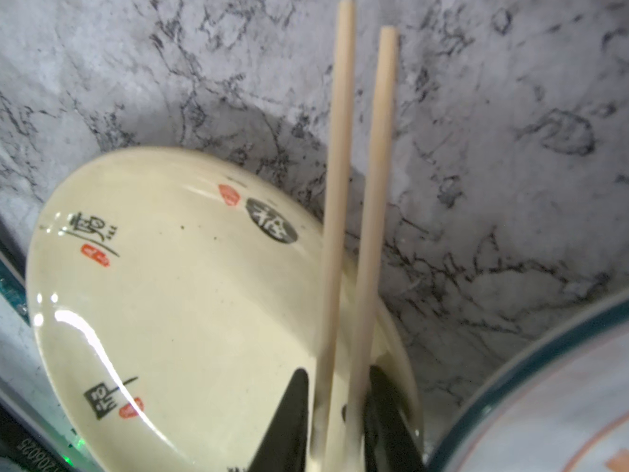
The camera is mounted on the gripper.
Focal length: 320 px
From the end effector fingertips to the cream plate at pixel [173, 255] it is 6.9 cm.
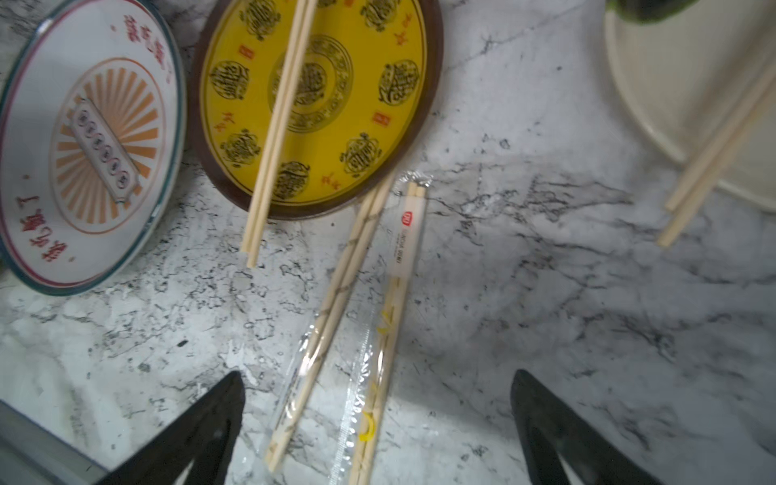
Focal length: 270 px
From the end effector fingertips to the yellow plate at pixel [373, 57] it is 15.1 cm.
